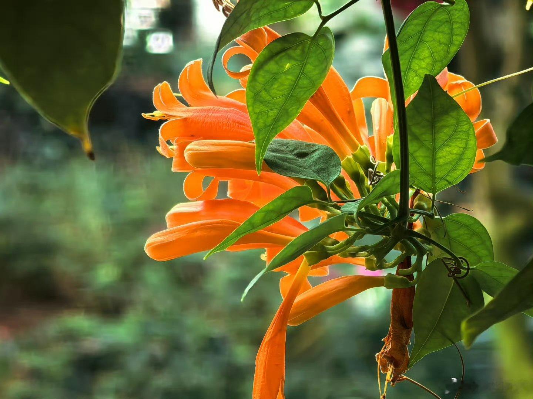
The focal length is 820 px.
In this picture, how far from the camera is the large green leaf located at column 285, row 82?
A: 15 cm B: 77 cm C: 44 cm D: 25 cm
D: 25 cm
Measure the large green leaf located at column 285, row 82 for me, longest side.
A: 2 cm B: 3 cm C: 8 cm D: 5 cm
D: 5 cm
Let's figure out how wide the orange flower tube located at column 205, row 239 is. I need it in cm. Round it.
1 cm
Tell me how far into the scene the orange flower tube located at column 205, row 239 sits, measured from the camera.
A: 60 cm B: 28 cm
B: 28 cm
